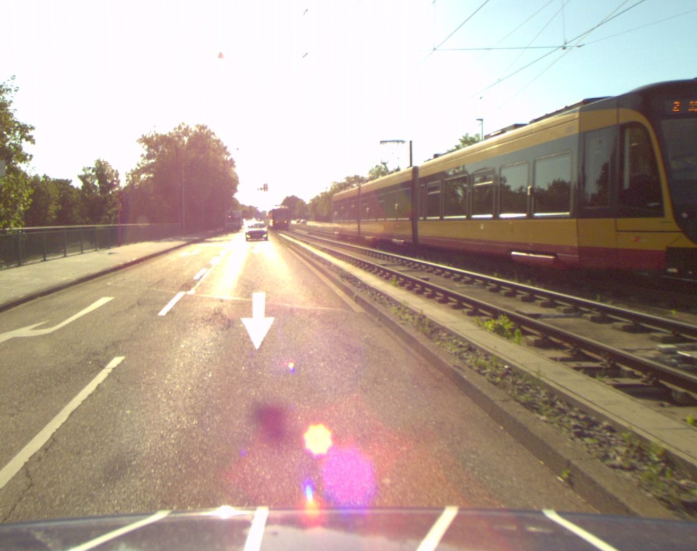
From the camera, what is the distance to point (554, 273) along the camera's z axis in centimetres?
1201

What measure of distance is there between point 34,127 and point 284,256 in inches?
427

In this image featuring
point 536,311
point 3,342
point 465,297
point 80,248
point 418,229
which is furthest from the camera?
point 80,248

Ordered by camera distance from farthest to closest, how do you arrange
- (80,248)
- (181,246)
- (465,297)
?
(181,246) → (80,248) → (465,297)

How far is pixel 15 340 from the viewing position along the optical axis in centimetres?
780

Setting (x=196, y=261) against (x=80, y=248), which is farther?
(x=80, y=248)

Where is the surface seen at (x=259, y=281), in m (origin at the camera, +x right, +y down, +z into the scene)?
(-2.47, 0.16, 14.65)

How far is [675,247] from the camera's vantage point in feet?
29.6

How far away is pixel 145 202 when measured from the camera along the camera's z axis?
5334 cm

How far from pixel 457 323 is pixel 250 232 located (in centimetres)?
3538

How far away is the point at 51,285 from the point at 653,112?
1338cm

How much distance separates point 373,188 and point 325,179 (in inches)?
1666

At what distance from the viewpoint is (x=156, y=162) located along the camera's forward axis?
218 ft

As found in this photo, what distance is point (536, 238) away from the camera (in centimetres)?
1260

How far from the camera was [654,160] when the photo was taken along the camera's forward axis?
9277 mm

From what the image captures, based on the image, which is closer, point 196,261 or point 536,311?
point 536,311

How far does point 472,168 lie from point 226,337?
10375 mm

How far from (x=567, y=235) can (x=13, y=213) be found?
17733 mm

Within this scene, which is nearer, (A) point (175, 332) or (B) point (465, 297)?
(A) point (175, 332)

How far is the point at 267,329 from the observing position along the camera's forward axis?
8.41m

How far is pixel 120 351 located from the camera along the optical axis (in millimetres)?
7142

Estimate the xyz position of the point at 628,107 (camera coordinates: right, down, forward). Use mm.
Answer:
(4406, -2759, 9655)

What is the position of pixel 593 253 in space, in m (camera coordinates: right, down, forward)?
(4.19, -0.44, 10.68)
